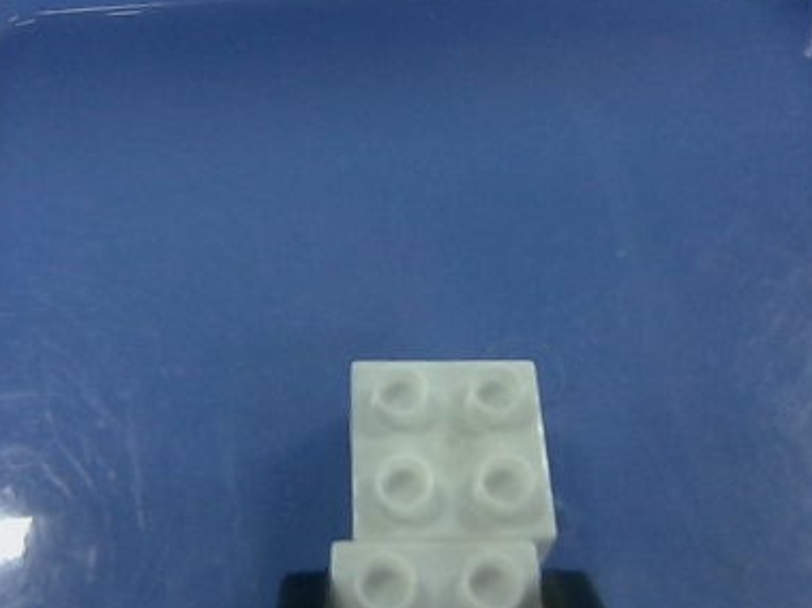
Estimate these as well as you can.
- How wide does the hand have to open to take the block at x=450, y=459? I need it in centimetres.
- 3.1cm
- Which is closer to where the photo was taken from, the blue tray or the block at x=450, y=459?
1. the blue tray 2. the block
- 2
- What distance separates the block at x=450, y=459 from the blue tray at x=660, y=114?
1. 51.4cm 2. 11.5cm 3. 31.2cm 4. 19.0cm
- 2
